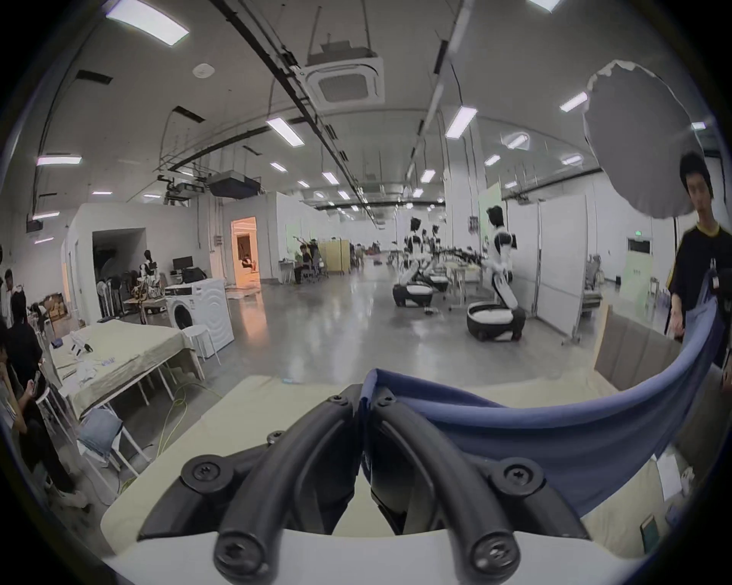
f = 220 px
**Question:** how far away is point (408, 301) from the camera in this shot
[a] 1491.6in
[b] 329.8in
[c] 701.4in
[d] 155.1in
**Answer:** d

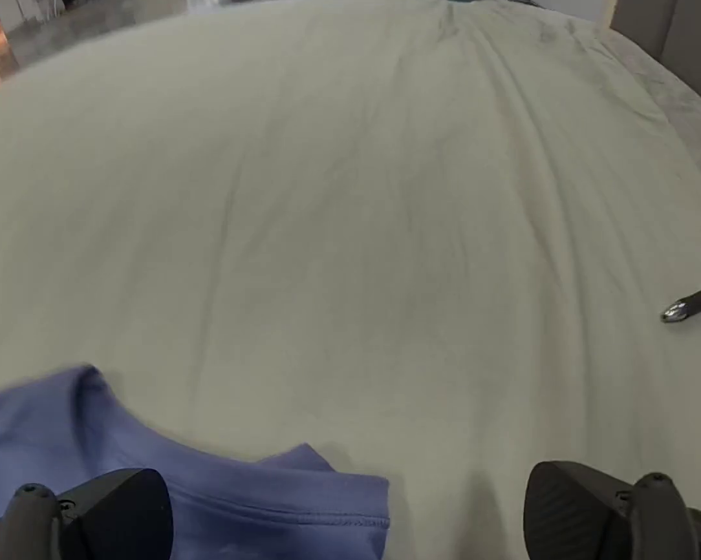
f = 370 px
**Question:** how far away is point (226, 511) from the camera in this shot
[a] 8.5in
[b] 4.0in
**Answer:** b

